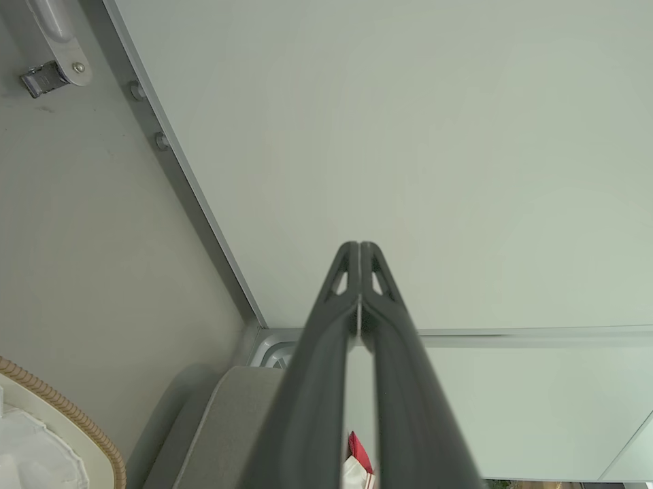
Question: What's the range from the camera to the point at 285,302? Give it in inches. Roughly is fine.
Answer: Approximately 33in

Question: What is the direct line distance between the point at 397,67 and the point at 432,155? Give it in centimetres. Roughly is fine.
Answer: Approximately 15cm

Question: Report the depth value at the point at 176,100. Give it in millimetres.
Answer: Approximately 574mm

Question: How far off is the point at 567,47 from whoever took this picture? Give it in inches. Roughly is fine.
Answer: Approximately 16in

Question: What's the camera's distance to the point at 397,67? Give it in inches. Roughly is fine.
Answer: Approximately 19in

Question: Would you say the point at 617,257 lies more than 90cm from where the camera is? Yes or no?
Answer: No

